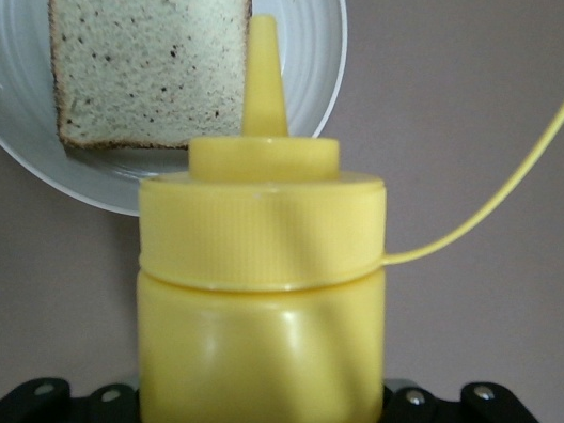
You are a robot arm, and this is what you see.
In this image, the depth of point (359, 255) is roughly 9.1 centimetres.
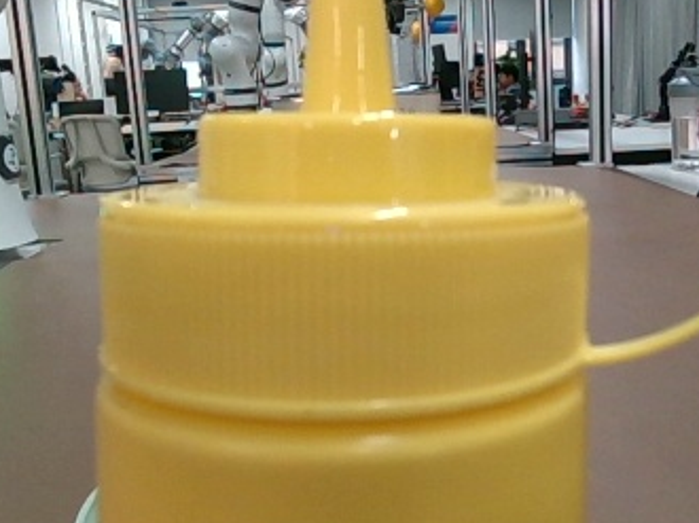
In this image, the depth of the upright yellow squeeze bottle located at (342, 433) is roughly 8.2 centimetres.
